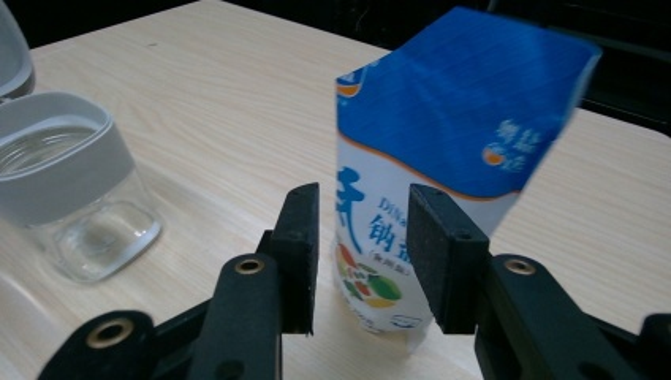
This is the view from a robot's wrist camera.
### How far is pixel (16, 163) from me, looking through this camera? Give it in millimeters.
About 215 mm from the camera.

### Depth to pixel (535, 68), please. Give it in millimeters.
That's 101 mm.

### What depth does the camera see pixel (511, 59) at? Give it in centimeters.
The depth is 10.4 cm.

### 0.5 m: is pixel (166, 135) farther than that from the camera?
no

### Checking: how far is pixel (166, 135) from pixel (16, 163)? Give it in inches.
6.1 in or so.

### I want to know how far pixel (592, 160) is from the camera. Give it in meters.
Around 0.379 m.

